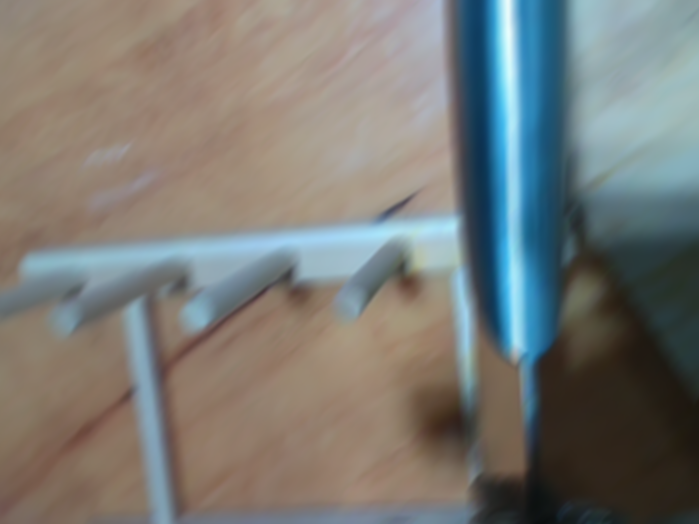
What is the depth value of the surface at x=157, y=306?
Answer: 383 millimeters.
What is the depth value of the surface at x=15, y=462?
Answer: 405 millimeters.
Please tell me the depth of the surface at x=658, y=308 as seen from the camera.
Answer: 329 millimeters.
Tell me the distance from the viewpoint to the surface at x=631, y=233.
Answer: 326 millimeters.
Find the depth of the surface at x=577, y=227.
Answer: 339 millimeters.
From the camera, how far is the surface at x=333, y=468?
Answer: 379 millimeters.
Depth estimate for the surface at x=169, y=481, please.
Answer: 389 millimeters.
